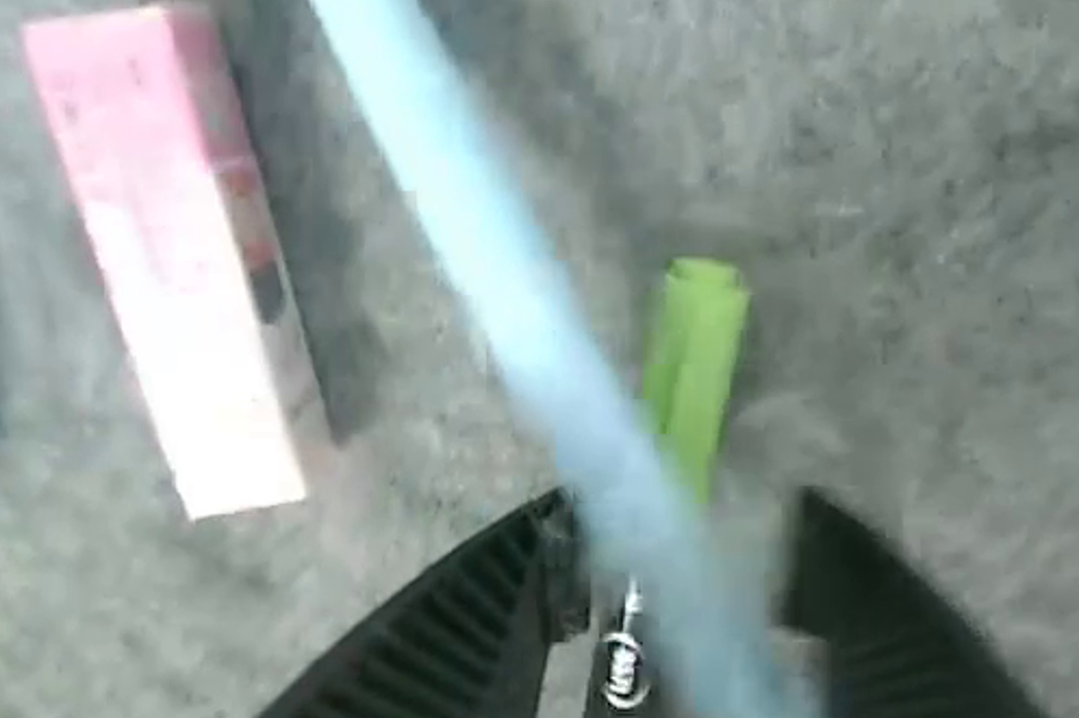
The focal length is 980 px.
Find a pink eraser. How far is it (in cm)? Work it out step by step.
Position in the image: (135, 92)
Endpoints: (113, 14), (258, 505)
Span in the image = √((258 - 113)² + (505 - 14)²) = 512 px
True span ≈ 6.0 cm
Depth = focal length × true span / span in the image = 980 × 6.0 / 512 = 11.5 cm
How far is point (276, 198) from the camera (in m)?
0.130
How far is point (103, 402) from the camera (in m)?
0.137
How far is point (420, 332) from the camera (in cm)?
13.6
